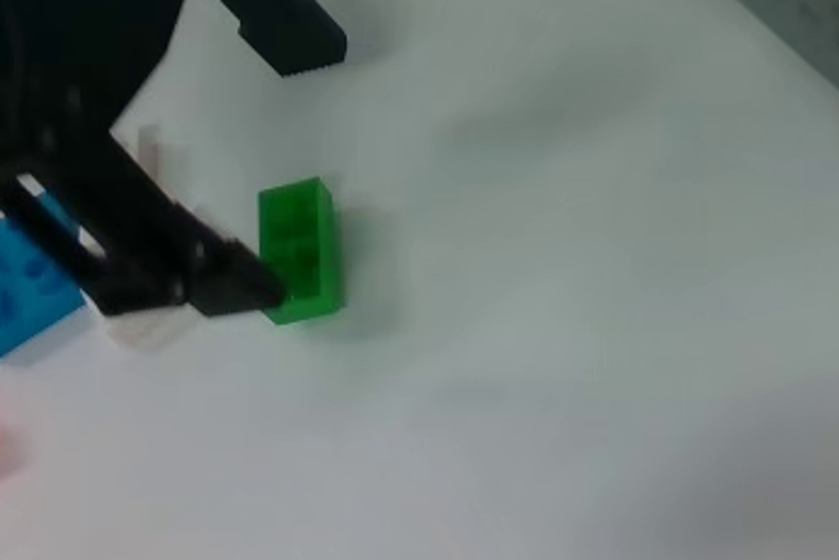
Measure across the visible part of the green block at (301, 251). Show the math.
Actual size ≈ 3.3 cm
Edge pixels: (294, 182), (309, 319)
Size in the image = √((309 − 294)² + (319 − 182)²) = 138 px
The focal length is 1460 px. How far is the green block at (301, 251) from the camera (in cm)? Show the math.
Distance from the camera = focal length × actual size / size in the image = 1460 × 3.3 / 138 = 34.9 cm
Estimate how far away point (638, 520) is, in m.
0.289
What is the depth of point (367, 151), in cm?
35.6
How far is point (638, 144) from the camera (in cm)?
33.1
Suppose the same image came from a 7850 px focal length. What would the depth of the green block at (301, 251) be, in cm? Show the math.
Distance from the camera = focal length × actual size / size in the image = 7850 × 3.3 / 138 = 187.7 cm
